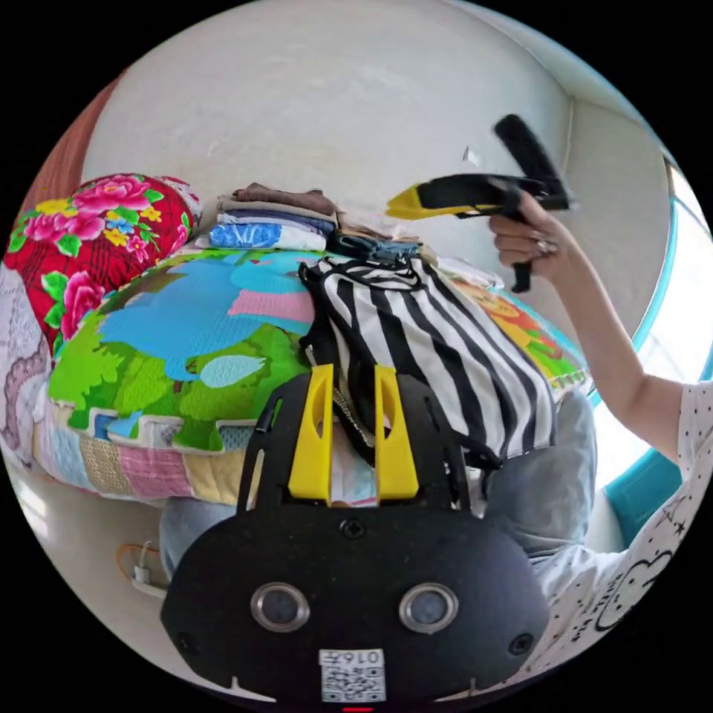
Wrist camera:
Input: What's the straight distance from the surface at (215, 329) over to the surface at (265, 238)?
Output: 504 mm
Input: Not the pixel distance, the real one: how far is the surface at (417, 226) from the surface at (424, 342)?
Output: 1115 mm
Input: Say the depth of the surface at (265, 238).
Output: 577 mm
Input: How far back from the lens is the surface at (451, 389)?
Output: 243 mm
Input: Which object has the greater depth, the surface at (417, 226) or the surface at (393, 521)?
Output: the surface at (417, 226)
